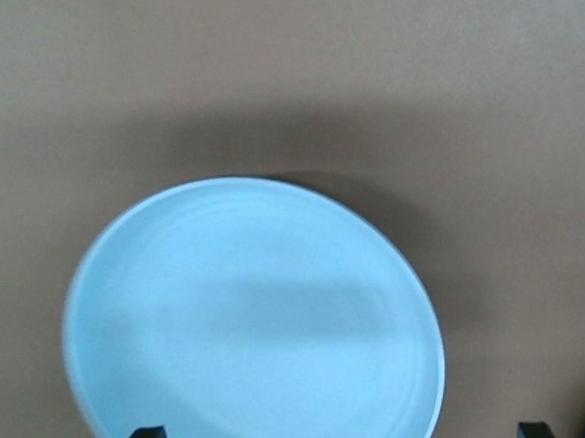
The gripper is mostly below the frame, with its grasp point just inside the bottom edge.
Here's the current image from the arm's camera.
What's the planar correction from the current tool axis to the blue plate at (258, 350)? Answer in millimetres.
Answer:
It's 57 mm left and 32 mm down in the gripper's frame.
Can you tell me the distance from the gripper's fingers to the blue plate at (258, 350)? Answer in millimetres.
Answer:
I estimate 176 mm.
